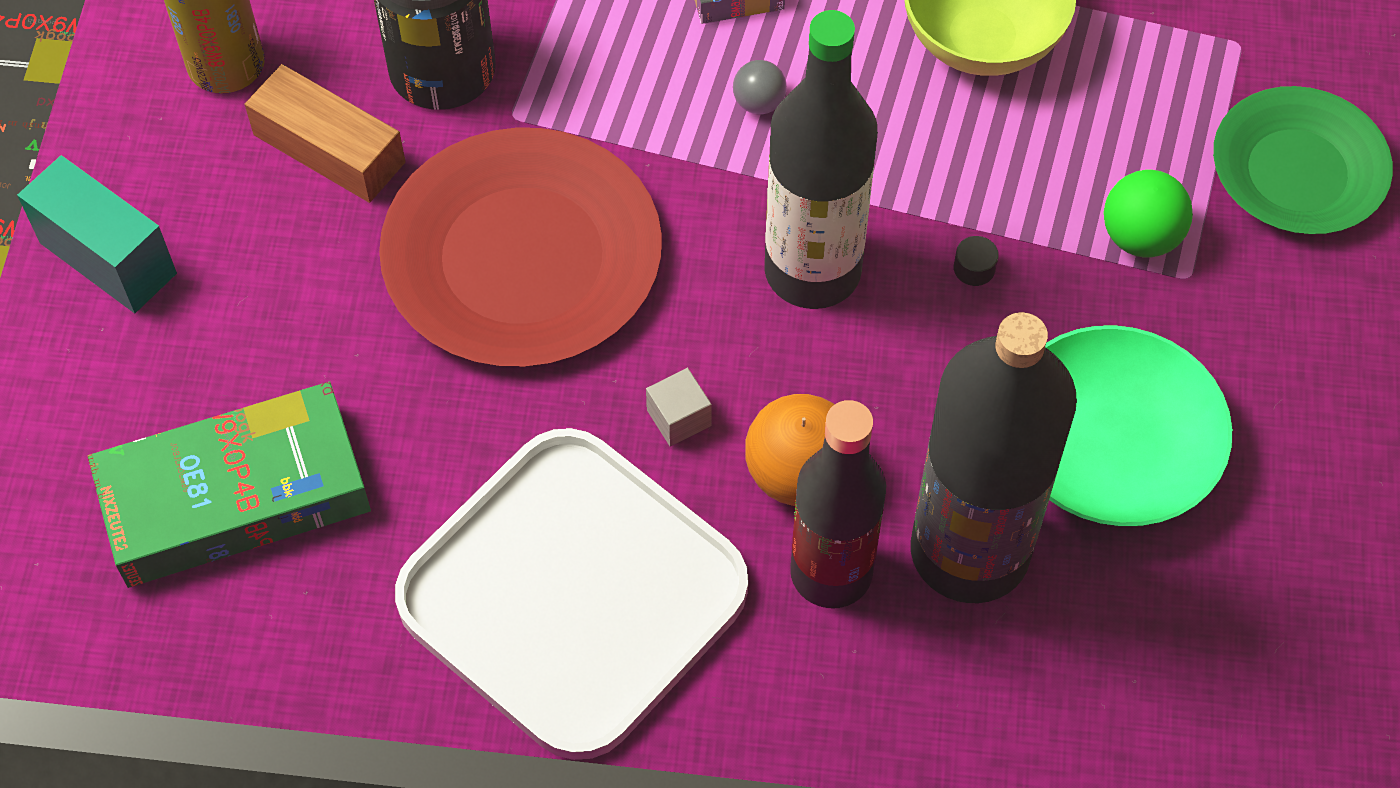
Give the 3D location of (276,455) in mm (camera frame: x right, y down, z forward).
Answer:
(-307, 45, 1666)

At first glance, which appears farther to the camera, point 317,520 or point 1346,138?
point 1346,138

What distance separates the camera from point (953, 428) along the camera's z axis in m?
1.46

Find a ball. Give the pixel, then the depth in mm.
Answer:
(1148,213), 1739 mm

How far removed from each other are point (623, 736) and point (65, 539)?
17.26 inches

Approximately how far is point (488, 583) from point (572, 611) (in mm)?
65

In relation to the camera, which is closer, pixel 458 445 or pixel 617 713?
pixel 617 713

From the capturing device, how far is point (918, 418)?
172.6cm

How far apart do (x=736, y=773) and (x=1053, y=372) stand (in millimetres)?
373

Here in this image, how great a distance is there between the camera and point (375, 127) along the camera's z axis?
180.0 centimetres

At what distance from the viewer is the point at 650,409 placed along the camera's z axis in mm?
1716

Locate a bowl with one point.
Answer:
(1138, 428)

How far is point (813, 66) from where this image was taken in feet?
5.08

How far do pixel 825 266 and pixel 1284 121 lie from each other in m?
0.41

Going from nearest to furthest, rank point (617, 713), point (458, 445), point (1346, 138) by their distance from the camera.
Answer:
point (617, 713), point (458, 445), point (1346, 138)

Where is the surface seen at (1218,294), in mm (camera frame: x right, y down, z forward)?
(401, -77, 1778)

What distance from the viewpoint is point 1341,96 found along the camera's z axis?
1.87 m

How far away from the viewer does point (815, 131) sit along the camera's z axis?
1589mm

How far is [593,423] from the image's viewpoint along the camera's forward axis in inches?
67.88
